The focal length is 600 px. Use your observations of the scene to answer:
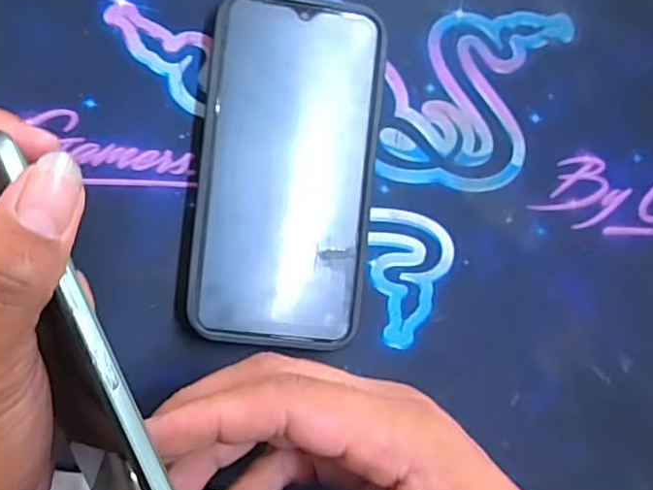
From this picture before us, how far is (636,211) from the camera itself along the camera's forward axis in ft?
1.13

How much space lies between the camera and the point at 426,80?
310mm

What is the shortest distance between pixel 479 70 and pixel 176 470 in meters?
0.24

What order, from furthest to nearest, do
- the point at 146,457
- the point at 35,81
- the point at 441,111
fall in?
the point at 441,111 → the point at 35,81 → the point at 146,457

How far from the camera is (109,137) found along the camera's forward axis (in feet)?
0.86

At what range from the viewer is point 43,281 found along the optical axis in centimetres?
15.1

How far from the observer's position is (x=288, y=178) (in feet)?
0.91

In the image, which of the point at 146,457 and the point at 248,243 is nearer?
the point at 146,457

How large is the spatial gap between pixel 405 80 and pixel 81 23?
0.16 m

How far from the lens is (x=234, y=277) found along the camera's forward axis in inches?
10.74

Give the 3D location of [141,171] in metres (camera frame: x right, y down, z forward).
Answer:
(-0.086, -0.034, 0.268)

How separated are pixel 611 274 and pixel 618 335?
31 mm

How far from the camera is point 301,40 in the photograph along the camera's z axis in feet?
0.91

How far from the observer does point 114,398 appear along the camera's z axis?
0.17 metres

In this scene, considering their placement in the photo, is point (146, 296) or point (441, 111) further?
point (441, 111)

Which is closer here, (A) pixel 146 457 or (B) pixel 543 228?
(A) pixel 146 457

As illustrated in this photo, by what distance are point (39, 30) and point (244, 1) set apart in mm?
93

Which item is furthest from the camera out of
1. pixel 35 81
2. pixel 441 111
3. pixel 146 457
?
pixel 441 111

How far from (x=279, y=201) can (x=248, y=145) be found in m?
0.03

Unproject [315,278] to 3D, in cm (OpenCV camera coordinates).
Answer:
(-0.7, 1.6, 28.2)

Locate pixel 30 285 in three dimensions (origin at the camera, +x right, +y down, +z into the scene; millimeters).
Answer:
(-77, 11, 147)

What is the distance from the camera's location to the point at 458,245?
0.32 meters
